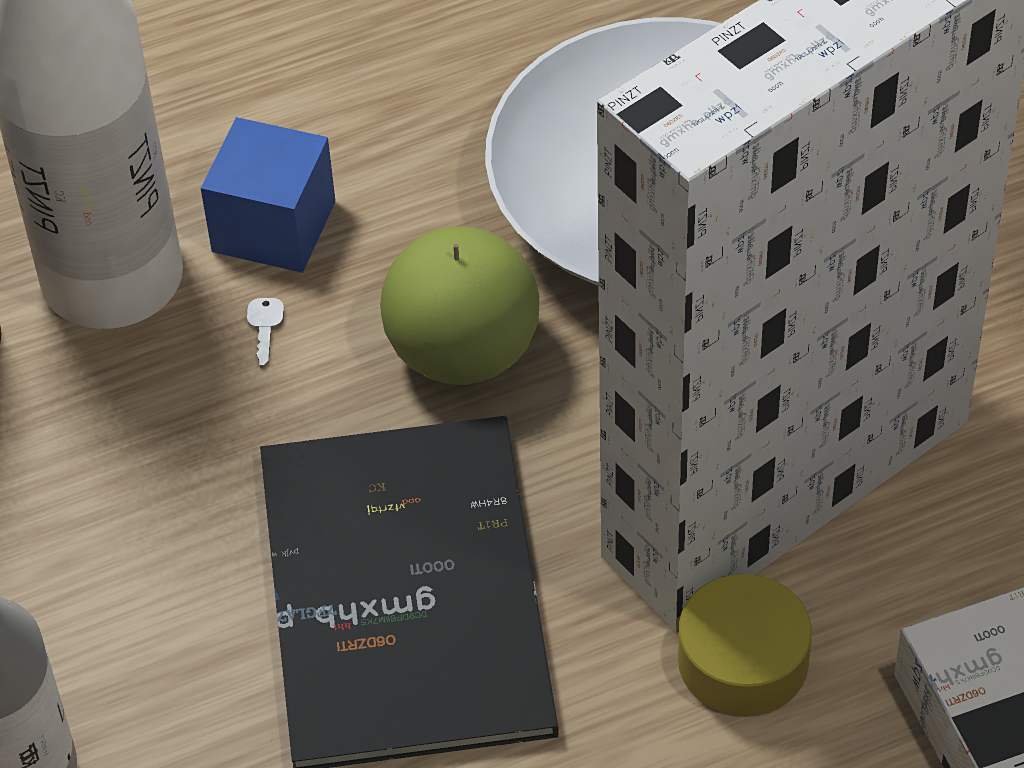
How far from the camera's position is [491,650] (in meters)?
1.38

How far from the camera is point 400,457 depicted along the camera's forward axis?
1.45m

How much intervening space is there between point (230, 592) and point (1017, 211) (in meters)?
0.47

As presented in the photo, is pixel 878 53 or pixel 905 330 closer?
pixel 878 53

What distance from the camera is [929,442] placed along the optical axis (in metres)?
1.45

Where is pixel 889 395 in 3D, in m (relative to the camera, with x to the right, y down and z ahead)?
(0.179, 0.005, 1.379)

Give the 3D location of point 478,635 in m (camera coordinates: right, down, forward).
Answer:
(-0.016, 0.120, 1.382)

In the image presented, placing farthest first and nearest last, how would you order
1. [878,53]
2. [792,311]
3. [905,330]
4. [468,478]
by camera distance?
[468,478], [905,330], [792,311], [878,53]

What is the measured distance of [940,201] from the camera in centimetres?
128.4

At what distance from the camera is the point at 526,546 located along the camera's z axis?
1.41 metres

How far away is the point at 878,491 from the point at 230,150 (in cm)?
38.1

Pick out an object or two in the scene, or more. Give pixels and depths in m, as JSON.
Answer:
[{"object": "cylinder", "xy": [744, 644], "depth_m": 1.354}, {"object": "cube", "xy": [268, 194], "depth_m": 1.499}]

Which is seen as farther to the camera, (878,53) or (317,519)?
(317,519)

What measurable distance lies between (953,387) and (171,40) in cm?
50.3

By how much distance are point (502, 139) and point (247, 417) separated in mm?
205

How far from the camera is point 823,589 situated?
1405 mm

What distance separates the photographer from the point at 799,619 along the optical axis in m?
1.36

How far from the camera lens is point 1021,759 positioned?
1297 mm
